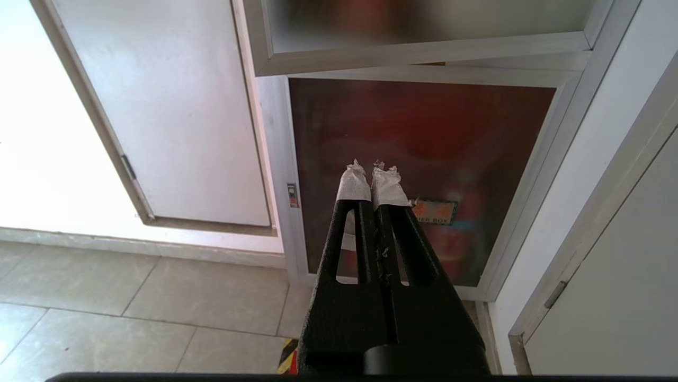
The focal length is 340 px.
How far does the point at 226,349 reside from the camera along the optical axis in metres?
1.19

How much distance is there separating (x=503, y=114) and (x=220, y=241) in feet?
3.79

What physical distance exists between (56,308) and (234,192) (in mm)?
839

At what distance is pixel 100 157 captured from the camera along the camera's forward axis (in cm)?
120.8

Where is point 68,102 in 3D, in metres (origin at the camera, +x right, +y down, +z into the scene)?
(-0.865, -0.283, 1.078)

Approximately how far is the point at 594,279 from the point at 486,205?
0.29 meters

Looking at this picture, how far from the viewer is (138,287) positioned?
1383mm

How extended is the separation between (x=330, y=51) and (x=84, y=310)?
140.6 centimetres

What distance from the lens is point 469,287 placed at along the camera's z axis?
110.4cm

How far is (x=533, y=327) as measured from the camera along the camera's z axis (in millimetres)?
913

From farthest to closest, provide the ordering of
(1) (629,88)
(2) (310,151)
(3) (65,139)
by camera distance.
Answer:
(3) (65,139) → (2) (310,151) → (1) (629,88)

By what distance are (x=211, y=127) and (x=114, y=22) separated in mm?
371

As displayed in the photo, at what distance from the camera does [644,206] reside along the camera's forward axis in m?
0.56

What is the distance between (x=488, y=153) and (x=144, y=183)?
3.959 ft

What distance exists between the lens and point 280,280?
1.42m

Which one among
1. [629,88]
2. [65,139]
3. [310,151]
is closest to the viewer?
[629,88]

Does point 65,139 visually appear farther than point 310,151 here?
Yes

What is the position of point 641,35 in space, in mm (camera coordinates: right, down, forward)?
(488, -252, 551)

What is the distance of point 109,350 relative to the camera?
1.19 m

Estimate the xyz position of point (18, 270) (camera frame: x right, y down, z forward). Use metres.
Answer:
(-1.376, 0.340, 1.452)

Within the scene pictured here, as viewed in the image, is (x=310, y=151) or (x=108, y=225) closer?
(x=310, y=151)

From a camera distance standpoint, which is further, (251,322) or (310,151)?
(251,322)

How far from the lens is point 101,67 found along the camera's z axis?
102.1 centimetres
